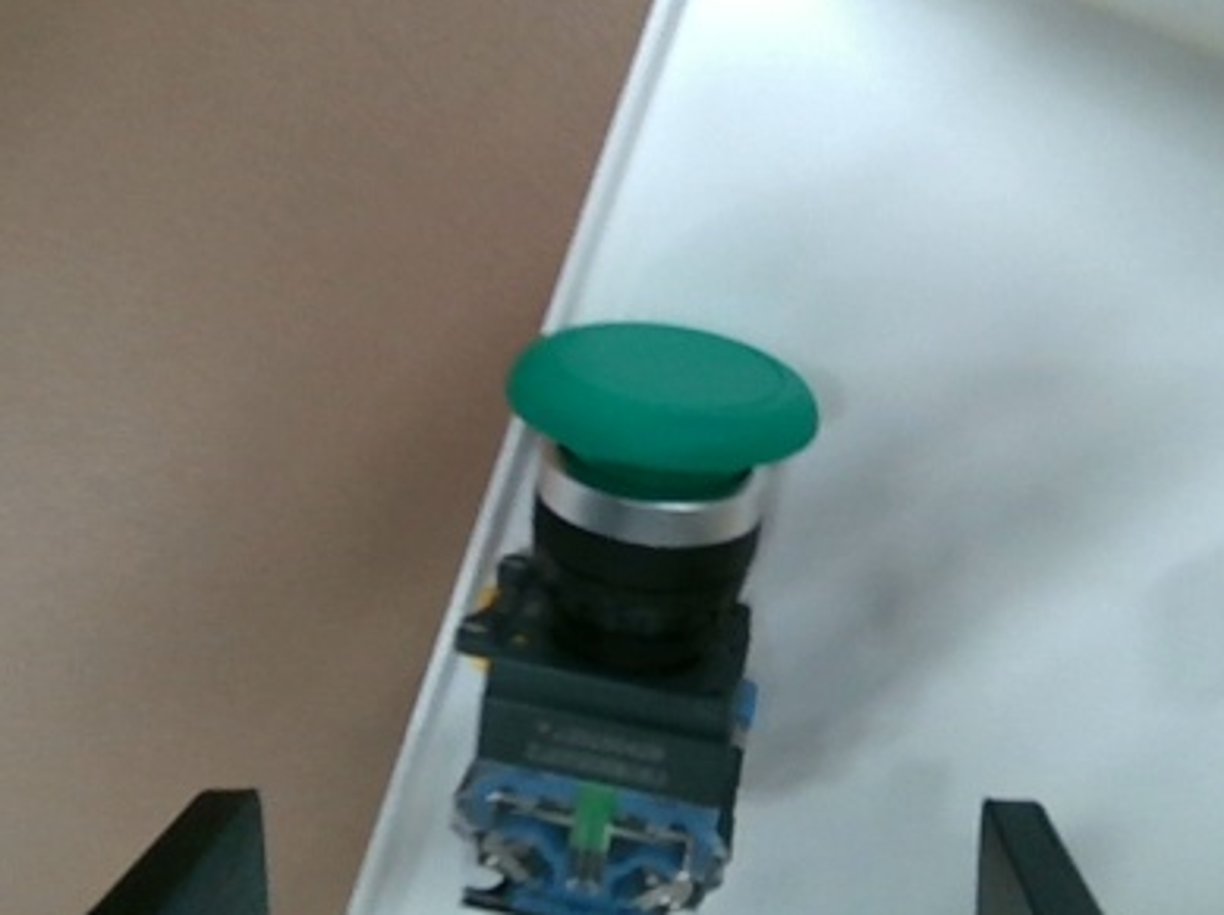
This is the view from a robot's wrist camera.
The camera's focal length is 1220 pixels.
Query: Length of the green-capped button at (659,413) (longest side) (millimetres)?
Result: 37 millimetres
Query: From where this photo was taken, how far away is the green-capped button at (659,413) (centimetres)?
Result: 14.2 centimetres
